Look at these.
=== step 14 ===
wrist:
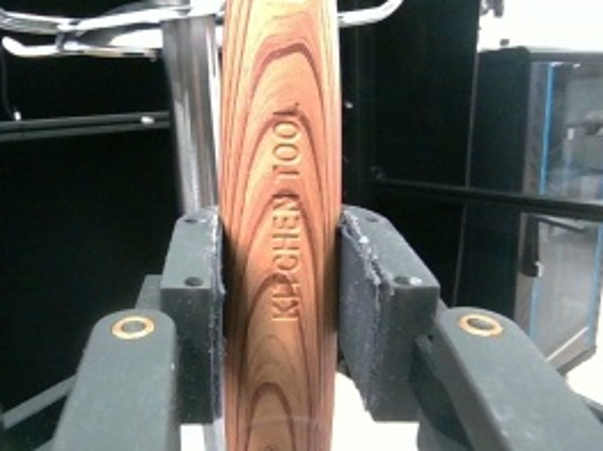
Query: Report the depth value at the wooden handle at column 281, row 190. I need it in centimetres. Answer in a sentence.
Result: The wooden handle at column 281, row 190 sits about 9.8 cm away.
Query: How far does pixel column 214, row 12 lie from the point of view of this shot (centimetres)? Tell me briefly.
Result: Estimated at 15.5 cm.
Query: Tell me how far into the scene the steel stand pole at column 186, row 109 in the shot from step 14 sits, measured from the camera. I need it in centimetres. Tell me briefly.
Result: 16.4 cm from the camera.
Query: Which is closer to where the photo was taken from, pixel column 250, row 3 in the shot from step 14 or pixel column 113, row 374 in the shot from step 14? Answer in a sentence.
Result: Pixel column 113, row 374 in the shot from step 14 is closer to the camera.
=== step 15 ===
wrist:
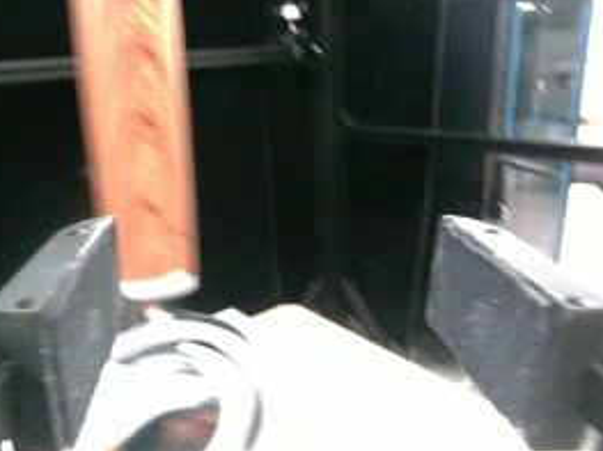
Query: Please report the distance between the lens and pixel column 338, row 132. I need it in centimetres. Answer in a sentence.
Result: I'd say 130.2 cm.
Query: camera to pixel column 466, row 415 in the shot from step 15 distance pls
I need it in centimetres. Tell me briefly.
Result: 47.9 cm.
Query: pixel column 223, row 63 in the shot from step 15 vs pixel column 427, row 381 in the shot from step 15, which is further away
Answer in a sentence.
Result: Pixel column 223, row 63 in the shot from step 15 is farther.
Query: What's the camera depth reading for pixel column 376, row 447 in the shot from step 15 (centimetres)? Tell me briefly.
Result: Estimated at 44.3 cm.
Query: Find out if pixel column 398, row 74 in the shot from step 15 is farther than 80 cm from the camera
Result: yes
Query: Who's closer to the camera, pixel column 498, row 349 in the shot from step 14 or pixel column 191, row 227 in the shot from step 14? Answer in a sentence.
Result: The closer one is pixel column 498, row 349 in the shot from step 14.
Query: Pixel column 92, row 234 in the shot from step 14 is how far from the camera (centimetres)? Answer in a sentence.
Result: It's 108.0 cm away.
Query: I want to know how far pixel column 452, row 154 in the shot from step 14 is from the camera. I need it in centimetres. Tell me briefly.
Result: Close to 123.5 cm.
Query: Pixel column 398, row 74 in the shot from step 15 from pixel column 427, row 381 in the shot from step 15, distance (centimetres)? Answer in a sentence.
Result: It's about 87.9 cm.
